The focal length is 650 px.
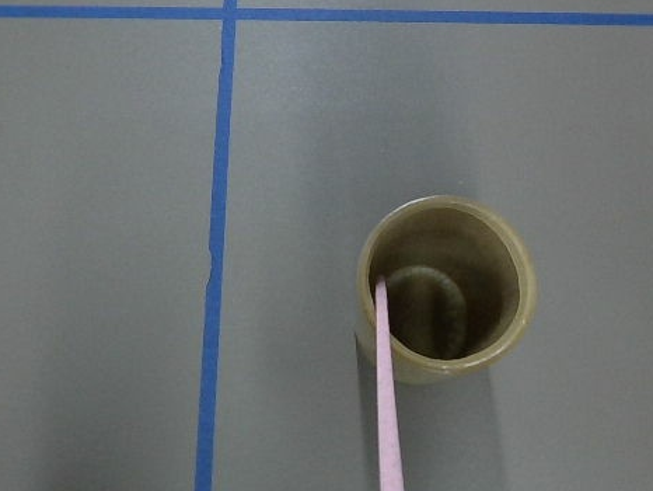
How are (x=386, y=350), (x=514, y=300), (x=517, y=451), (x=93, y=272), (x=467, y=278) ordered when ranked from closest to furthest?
1. (x=386, y=350)
2. (x=514, y=300)
3. (x=467, y=278)
4. (x=517, y=451)
5. (x=93, y=272)

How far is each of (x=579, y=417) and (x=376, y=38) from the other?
29.6 cm

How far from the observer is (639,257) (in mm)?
429

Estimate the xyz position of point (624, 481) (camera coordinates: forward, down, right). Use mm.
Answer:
(390, 144, 182)

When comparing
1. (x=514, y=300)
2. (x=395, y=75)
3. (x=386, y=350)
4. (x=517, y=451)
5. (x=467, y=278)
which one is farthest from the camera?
(x=395, y=75)

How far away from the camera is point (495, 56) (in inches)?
18.55

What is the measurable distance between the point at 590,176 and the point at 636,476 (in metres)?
0.197

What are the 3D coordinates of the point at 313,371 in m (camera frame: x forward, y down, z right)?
(0.409, 0.079, -0.008)

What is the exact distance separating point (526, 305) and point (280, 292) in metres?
0.185

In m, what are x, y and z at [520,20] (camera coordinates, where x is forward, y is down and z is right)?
(0.480, -0.168, 0.145)

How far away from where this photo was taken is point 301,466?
394mm

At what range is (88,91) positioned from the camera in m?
0.463

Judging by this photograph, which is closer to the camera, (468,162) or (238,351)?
(238,351)

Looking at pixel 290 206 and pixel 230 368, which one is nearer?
pixel 230 368

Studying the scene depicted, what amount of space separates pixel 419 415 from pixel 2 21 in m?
0.406

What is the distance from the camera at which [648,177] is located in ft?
1.459

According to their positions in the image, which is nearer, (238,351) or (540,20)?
(238,351)

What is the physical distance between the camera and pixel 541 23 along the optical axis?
47.9cm

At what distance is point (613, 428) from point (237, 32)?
1.218ft

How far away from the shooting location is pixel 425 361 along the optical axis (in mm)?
281

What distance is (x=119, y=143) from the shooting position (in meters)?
0.452

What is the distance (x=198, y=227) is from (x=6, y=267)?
126 millimetres

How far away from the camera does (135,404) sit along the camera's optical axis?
1.324 feet
